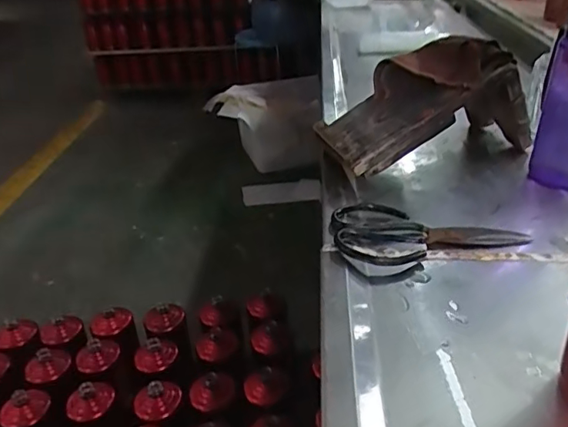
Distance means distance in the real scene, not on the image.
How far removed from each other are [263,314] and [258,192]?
1.100 m

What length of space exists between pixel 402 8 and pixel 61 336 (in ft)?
5.227

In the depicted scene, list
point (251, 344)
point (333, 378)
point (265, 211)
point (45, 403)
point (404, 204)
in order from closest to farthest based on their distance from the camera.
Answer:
point (333, 378) → point (404, 204) → point (45, 403) → point (251, 344) → point (265, 211)

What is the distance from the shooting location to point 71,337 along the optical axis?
1081 millimetres

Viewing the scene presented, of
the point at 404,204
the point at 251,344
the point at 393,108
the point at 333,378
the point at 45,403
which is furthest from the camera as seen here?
the point at 251,344

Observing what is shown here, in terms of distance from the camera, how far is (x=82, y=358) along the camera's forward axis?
3.263 ft

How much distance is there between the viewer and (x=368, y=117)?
733 mm

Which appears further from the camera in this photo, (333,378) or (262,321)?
(262,321)

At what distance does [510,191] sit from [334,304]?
1.050 ft

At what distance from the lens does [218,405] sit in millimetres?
910

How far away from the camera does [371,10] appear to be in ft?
6.409

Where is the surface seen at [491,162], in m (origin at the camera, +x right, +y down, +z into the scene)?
(0.284, -0.070, 0.740)

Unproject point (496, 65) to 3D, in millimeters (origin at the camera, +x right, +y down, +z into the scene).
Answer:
(277, -193, 704)

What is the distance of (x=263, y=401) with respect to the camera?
921mm

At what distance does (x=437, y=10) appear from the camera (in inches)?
79.08

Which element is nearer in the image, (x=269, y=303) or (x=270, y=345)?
(x=270, y=345)

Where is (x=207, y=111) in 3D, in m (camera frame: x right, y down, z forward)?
(-0.320, -0.425, 2.254)

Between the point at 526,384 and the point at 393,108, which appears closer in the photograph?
the point at 526,384

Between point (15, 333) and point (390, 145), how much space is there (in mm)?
838

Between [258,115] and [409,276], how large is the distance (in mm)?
1872

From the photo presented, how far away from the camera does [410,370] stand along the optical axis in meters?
0.417

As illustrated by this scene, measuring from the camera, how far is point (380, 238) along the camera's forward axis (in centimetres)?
57.2

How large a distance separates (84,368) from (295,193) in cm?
135.1
